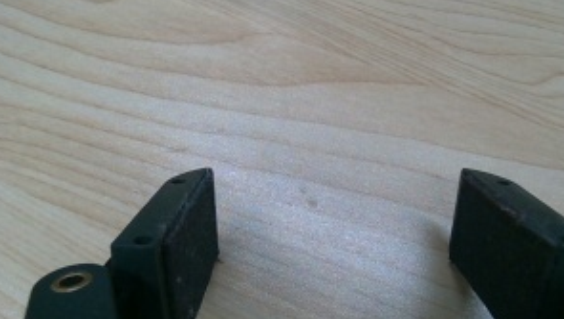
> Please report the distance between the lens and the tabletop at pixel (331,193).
About 11.7 cm.
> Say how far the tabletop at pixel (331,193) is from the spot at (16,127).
10.0 cm
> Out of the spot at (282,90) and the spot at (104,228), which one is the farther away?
The spot at (282,90) sits farther back.
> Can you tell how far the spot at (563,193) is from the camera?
Close to 11.4 cm.
